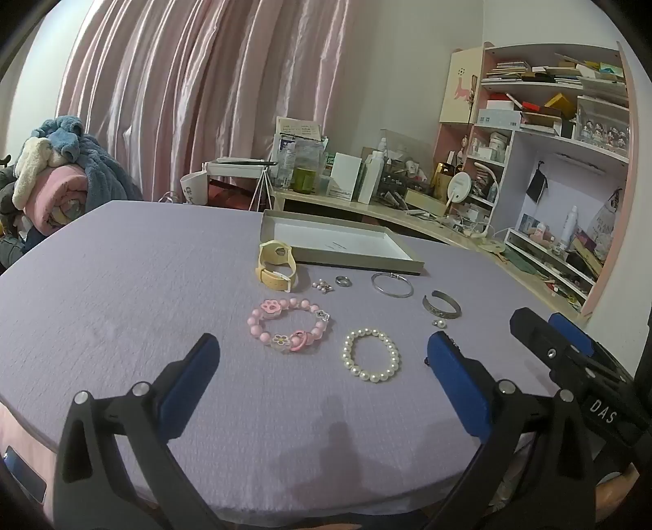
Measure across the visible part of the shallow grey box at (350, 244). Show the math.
Actual size: about 30.9 cm
Edges: (260, 233), (410, 252)
Size in pixels = sqrt((410 - 260)^2 + (252 - 233)^2) = 151 px
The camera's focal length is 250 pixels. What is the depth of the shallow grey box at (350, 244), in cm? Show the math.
Distance from the camera = focal length * actual size / size in pixels = 250 * 30.9 / 151 = 51.2 cm
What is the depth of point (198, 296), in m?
0.267
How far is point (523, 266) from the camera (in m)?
0.780
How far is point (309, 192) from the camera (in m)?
0.948
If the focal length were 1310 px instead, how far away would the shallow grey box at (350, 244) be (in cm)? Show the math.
Distance from the camera = focal length * actual size / size in pixels = 1310 * 30.9 / 151 = 268.1 cm
